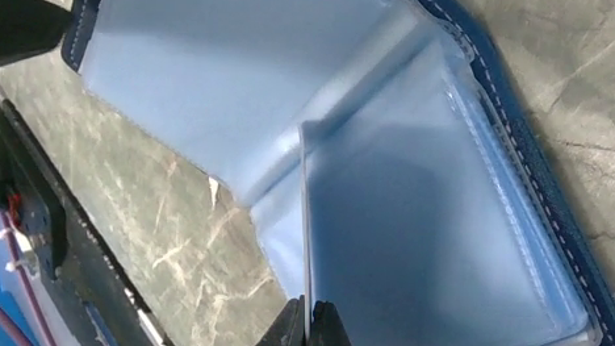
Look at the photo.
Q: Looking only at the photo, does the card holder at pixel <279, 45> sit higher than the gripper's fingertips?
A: Yes.
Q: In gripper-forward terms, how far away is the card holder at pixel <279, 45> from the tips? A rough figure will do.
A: 0.04 metres.
